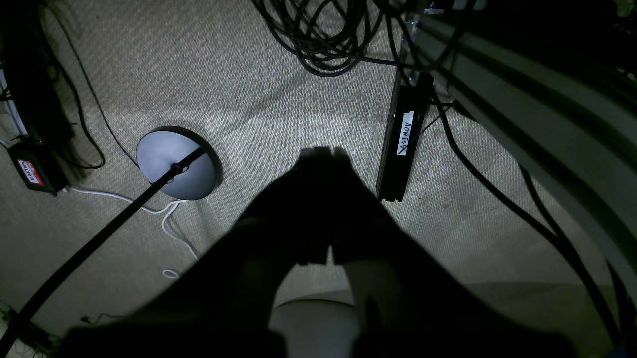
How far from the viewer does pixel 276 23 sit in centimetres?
42.3

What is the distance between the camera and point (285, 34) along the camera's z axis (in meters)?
0.427
